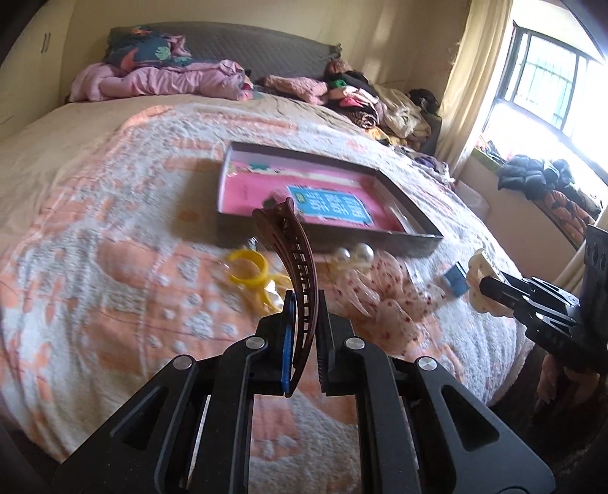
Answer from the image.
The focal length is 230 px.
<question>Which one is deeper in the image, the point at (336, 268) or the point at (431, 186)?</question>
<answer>the point at (431, 186)</answer>
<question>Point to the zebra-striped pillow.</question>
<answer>not visible</answer>
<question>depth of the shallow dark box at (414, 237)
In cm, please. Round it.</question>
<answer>27 centimetres</answer>
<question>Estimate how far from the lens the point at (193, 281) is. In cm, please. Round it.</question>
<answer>18 centimetres</answer>
